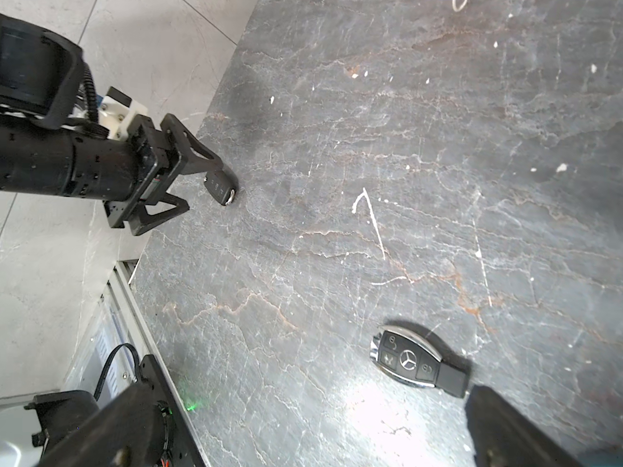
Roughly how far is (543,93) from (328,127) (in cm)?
20.0

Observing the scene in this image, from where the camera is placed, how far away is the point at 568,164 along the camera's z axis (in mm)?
221

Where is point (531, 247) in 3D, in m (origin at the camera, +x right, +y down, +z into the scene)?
(0.154, 0.009, 0.226)

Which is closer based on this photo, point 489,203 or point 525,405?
point 525,405

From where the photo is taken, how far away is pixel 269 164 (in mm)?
413

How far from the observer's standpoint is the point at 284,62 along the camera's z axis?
43.0 centimetres

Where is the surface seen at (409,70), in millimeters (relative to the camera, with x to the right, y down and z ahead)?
(96, -151, 309)

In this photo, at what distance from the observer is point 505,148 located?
24.6cm

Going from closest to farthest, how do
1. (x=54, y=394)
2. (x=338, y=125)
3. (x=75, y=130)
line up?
(x=75, y=130), (x=338, y=125), (x=54, y=394)

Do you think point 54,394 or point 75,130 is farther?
point 54,394

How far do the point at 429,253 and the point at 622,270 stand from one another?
0.116 m

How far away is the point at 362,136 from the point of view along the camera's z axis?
0.330 metres

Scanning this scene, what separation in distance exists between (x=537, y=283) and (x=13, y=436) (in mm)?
460

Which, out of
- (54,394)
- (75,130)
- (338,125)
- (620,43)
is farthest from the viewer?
(54,394)

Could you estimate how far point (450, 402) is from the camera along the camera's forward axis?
24.2 cm

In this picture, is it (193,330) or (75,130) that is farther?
(193,330)

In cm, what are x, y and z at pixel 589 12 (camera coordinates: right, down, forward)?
(20.3, -15.0, 22.6)

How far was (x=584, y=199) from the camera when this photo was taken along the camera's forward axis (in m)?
0.212

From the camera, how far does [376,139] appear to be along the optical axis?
0.319 meters

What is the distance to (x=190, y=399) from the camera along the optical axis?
1.384 ft

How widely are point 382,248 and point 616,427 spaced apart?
6.94 inches

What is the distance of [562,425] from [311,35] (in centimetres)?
43.2

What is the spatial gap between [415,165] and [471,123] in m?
0.055
